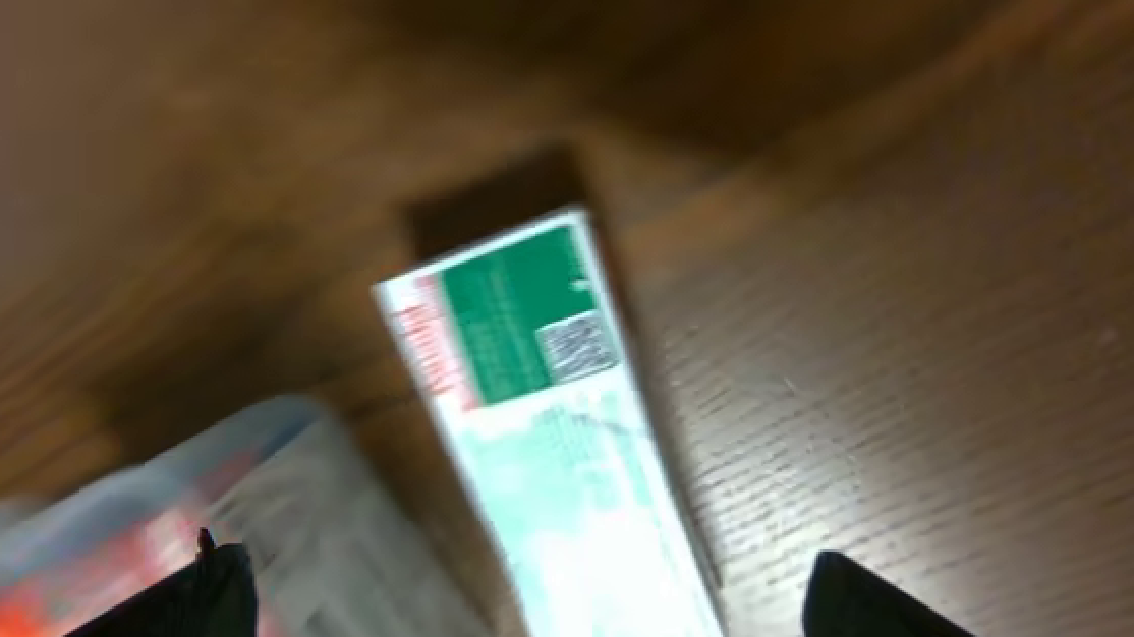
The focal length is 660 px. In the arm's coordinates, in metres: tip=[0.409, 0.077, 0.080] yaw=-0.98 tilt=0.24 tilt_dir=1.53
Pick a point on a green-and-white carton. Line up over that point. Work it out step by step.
Green-and-white carton: at (501, 314)
Where the gripper would land: (589, 422)
Error right in the image ≈ -0.022 m
Error up in the image ≈ 0.026 m
Image right, in the arm's axes = (cos(yaw), sin(yaw)) = (cos(-0.98), sin(-0.98)) = (0.557, -0.830)
Image up, in the arm's axes = (-sin(yaw), cos(yaw)) = (0.830, 0.557)
Move = error right × image right + error up × image up = -0.022 × (0.557, -0.830) + 0.026 × (0.830, 0.557) = (0.009, 0.033) m
Target = tip + move = (0.409, 0.077) + (0.009, 0.033) = (0.418, 0.110) m
Distance to move = √(0.009² + 0.033²) = 0.034 m
Lined up before moving (within 0.02 m)? 0.034 ≥ 0.02, so no
